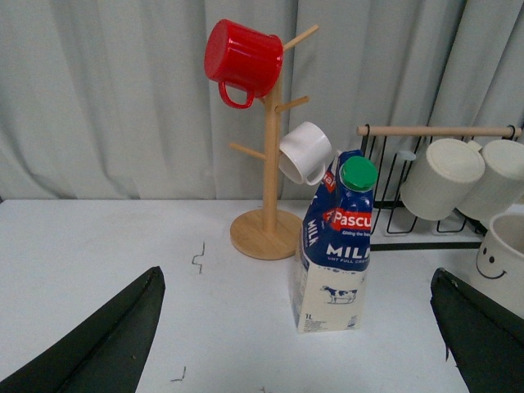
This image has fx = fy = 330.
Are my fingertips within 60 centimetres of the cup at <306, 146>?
Yes
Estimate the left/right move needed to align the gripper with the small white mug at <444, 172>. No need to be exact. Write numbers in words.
Right by twenty-three centimetres
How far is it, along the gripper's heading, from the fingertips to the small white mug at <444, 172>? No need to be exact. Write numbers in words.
Thirty centimetres
